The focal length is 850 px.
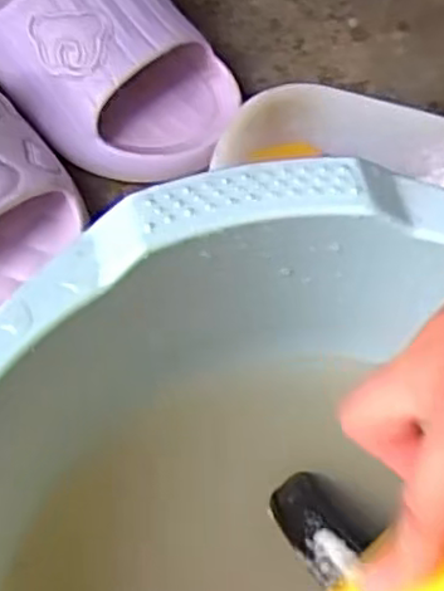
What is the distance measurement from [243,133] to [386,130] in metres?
0.081

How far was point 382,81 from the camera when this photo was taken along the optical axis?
554 mm

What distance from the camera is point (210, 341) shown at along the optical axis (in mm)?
398

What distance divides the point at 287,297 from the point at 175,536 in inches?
5.14

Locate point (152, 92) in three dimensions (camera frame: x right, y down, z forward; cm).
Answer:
(-4.3, -12.4, 52.4)

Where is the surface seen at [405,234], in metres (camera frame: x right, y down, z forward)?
(0.073, -0.024, 0.339)

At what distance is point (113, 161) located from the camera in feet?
1.641

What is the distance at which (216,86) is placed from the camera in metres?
0.528

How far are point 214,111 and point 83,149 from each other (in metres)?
0.084

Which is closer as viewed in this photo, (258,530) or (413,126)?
(258,530)

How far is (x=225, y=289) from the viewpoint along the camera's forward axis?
36.8 centimetres

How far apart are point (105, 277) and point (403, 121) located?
0.760 ft

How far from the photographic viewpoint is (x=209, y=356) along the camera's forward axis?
0.402 meters

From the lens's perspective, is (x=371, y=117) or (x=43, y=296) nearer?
(x=43, y=296)

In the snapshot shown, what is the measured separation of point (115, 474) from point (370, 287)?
0.147 m

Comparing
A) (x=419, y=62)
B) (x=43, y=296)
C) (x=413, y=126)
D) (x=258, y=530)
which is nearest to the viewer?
(x=43, y=296)

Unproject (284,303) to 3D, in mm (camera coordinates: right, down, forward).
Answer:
(29, 4, 388)

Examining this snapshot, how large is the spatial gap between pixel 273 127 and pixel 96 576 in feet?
0.850

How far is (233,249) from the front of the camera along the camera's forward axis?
341 mm

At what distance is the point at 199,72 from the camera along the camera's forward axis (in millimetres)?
527

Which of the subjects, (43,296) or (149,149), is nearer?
(43,296)

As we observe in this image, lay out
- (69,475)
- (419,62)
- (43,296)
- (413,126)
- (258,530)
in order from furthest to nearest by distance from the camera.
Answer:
(419,62) → (413,126) → (258,530) → (69,475) → (43,296)

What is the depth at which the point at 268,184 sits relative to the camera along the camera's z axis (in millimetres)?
334
